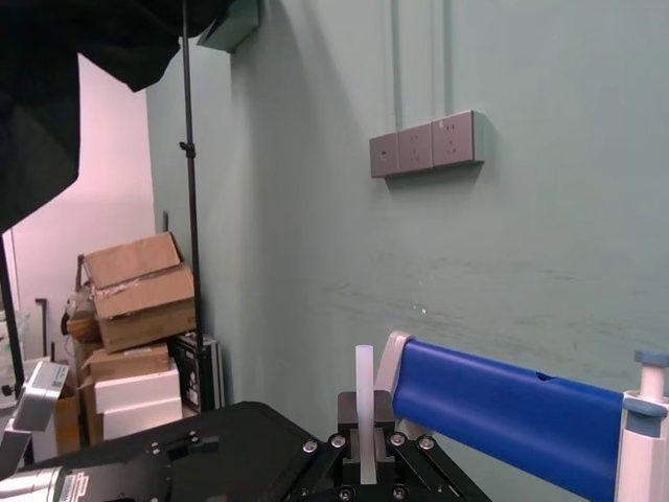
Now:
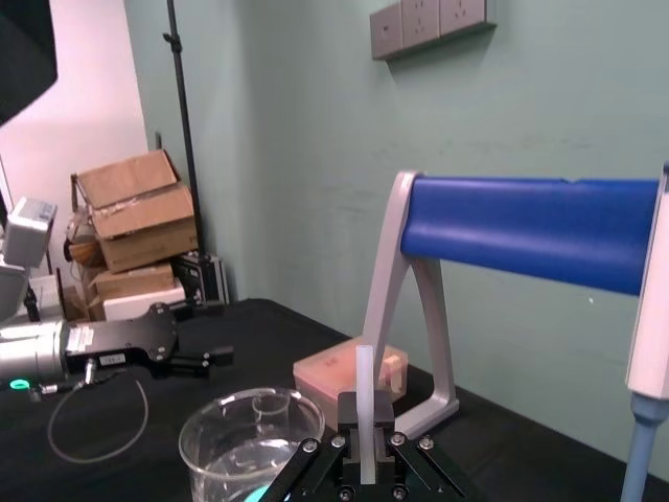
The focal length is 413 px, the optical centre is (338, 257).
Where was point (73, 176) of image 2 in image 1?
[80, 256]
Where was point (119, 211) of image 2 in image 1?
[121, 292]
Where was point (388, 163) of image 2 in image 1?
[385, 269]
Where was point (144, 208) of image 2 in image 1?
[146, 289]
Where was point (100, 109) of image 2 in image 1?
[113, 188]
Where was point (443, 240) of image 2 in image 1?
[432, 409]
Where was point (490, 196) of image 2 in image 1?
[475, 376]
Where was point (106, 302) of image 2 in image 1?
[98, 384]
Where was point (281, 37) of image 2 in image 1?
[288, 144]
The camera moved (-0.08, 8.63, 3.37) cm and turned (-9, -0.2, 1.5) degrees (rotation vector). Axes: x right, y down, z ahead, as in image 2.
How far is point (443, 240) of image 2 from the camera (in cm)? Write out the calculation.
Same point in image 1: (432, 409)
Lens distortion: small
With the camera's turn undone = (432, 409) rotated by (9, 0.2, -1.5) degrees = (432, 337)
Disparity in y = 337 − 240 = 97 px
Pixels from centre = 337 − 257 = 80 px
Depth = (focal length × move down − pixels from centre × move ahead) / disparity = (413 × 8.63 − 80 × 3.37) / 97 = (3564.19 − 269.6) / 97 = 3294.59 / 97 = 34.0 cm
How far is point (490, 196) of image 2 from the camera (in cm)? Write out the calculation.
Same point in image 1: (475, 376)
Lens distortion: small
With the camera's turn undone = (475, 376) rotated by (9, 0.2, -1.5) degrees = (474, 305)
Disparity in y = 305 − 196 = 109 px
Pixels from centre = 305 − 257 = 48 px
Depth = (focal length × move down − pixels from centre × move ahead) / disparity = (413 × 8.63 − 48 × 3.37) / 109 = (3564.19 − 161.76) / 109 = 3402.43 / 109 = 31.2 cm
